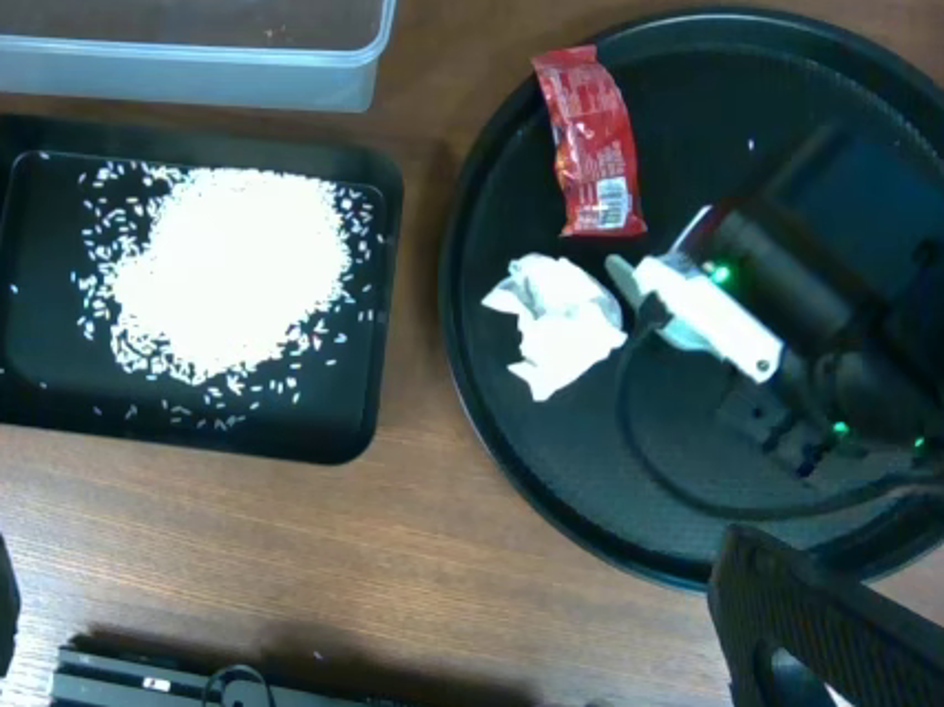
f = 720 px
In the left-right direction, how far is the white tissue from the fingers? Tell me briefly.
Measured left/right from the fingertips, the white tissue sits 10.8cm to the right.

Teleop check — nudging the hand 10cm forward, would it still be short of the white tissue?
yes

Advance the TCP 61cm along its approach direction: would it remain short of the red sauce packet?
no

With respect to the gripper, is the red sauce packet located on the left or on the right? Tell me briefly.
The red sauce packet lies to the gripper's right.

